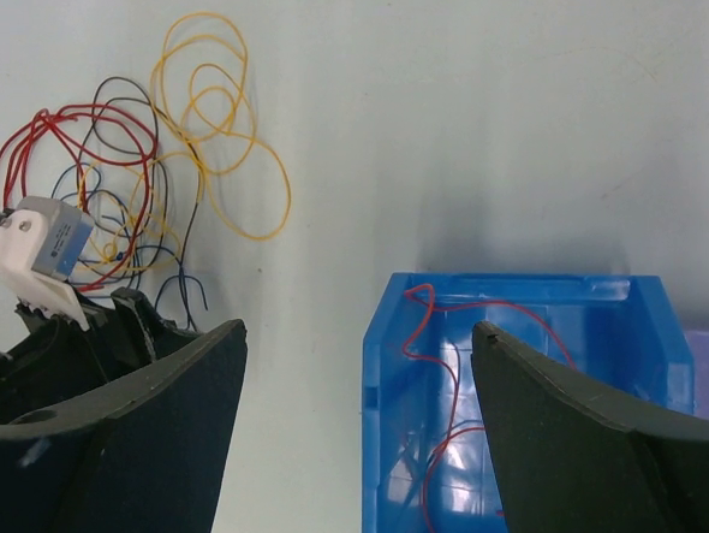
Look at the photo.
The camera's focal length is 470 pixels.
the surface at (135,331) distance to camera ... 28.6cm
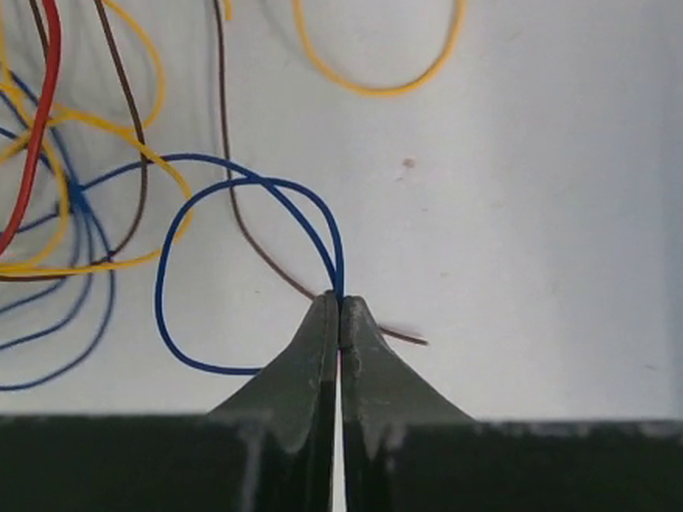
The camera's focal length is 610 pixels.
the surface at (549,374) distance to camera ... 25.9cm
